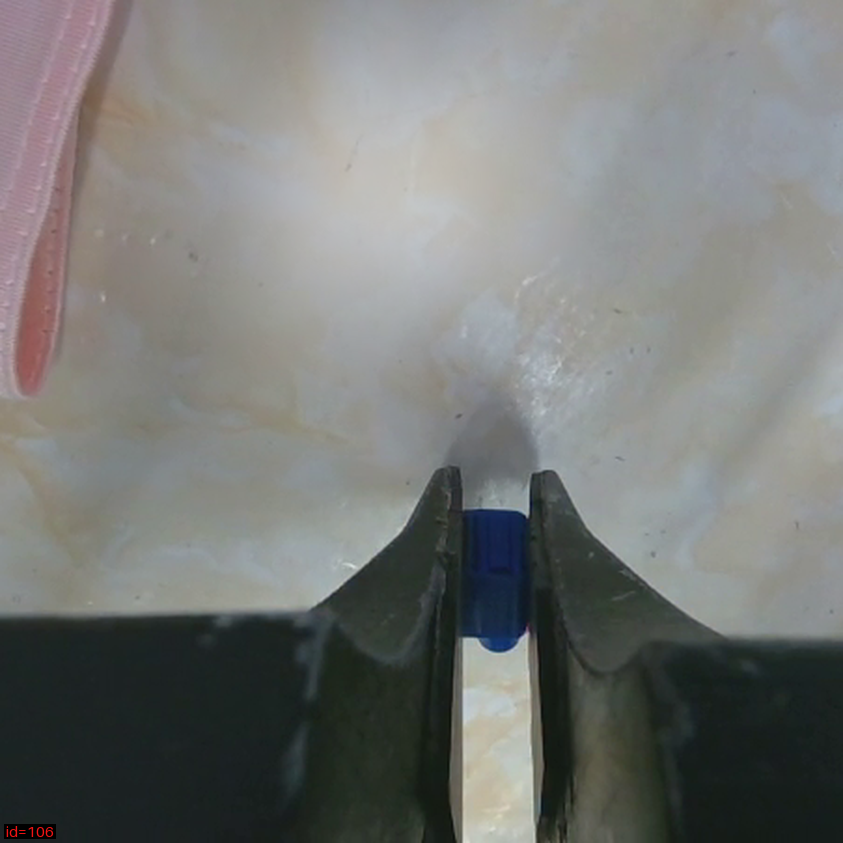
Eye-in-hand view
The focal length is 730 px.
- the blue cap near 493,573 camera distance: 124 millimetres
